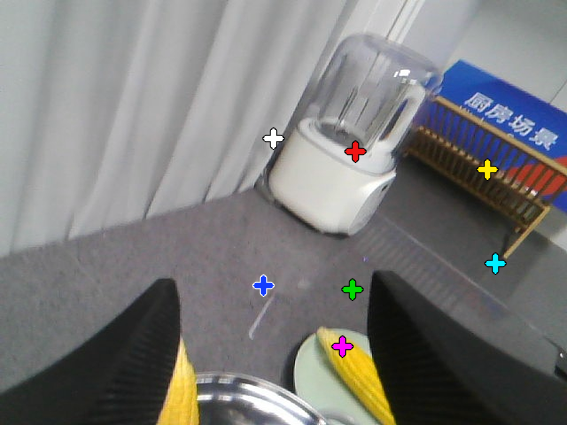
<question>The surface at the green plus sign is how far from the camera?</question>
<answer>29.5 inches.</answer>
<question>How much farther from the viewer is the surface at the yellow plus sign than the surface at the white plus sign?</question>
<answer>13.6 inches.</answer>
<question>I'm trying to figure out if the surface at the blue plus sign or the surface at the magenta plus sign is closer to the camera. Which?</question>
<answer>The surface at the magenta plus sign.</answer>
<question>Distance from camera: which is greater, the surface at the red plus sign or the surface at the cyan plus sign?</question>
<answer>The surface at the cyan plus sign.</answer>
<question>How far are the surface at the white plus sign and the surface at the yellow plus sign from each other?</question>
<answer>26.2 inches.</answer>
